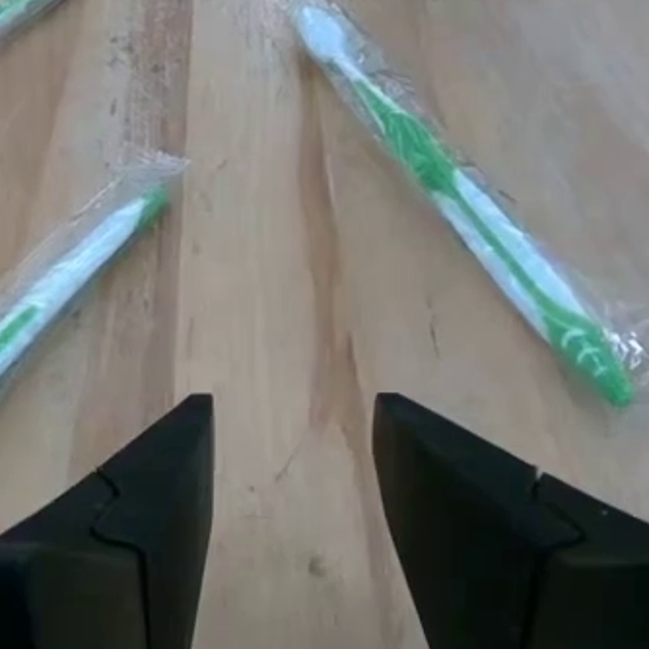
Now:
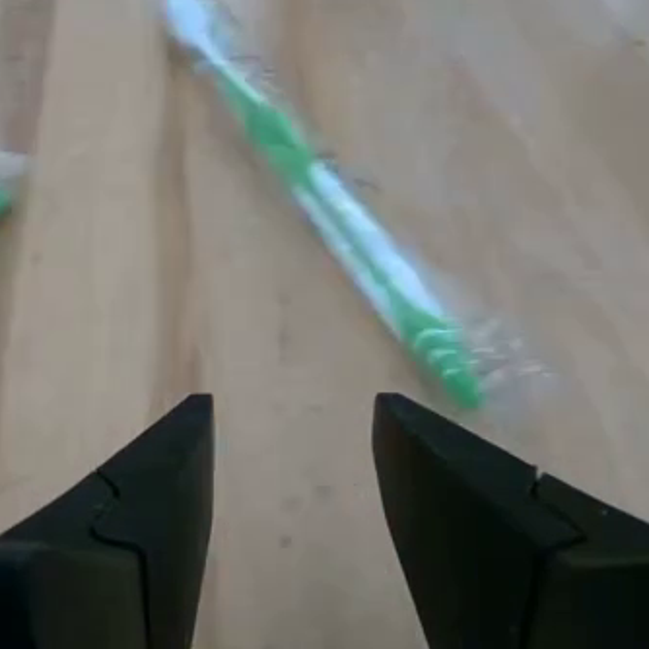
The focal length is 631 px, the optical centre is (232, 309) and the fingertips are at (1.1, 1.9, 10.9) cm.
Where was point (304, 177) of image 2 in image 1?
[444, 184]
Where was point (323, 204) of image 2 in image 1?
[464, 210]
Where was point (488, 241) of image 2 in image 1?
[625, 249]
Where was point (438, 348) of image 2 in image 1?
[584, 349]
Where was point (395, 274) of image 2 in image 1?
[538, 278]
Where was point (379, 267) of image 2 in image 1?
[522, 270]
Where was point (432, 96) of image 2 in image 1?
[556, 108]
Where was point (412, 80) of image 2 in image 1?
[538, 93]
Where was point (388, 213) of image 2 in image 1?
[524, 219]
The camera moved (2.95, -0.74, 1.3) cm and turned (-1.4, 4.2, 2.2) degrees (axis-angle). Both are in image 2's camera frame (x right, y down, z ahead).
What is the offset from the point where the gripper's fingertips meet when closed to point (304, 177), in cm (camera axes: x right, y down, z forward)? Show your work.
In image 1: (444, 184)
Lens distortion: small
Corrected for the turn = (444, 184) rotated by (1.4, -4.2, -2.2) degrees = (390, 164)
Shift in x = 390 - 304 = 86 px
Pixels from centre = 390 - 232 = 158 px
Depth = (focal length × move right - pixels from centre × move ahead) / shift = (631 × 2.95 - 158 × 1.3) / 86 = (1861.45 - 205.4) / 86 = 1656.05 / 86 = 19.3 cm
Right of the camera = (x - centre x) × depth / focal length = (304 - 232) × 19.3 / 631 = 2.2 cm
Down from the camera = (y - centre y) × depth / focal length = (177 - 309) × 19.3 / 631 = -4.0 cm
Offset = (right, down, depth) - fingertips = (2.2, -4.0, 19.3) - (1.1, 1.9, 10.9) = (1.1, -5.9, 8.4) cm
Between the fingers? no
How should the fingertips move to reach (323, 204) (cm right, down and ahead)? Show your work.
In image 1: (464, 210)
Lens distortion: small
Corrected for the turn = (464, 210) rotated by (1.4, -4.2, -2.2) degrees = (410, 189)
Shift in x = 410 - 323 = 87 px
Pixels from centre = 410 - 232 = 178 px
Depth = (focal length × move right - pixels from centre × move ahead) / shift = (631 × 2.95 - 178 × 1.3) / 87 = (1861.45 - 231.4) / 87 = 1630.05 / 87 = 18.7 cm
Right of the camera = (x - centre x) × depth / focal length = (323 - 232) × 18.7 / 631 = 2.7 cm
Down from the camera = (y - centre y) × depth / focal length = (204 - 309) × 18.7 / 631 = -3.1 cm
Offset = (right, down, depth) - fingertips = (2.7, -3.1, 18.7) - (1.1, 1.9, 10.9) = (1.6, -5.0, 7.8) cm
Between the fingers? no
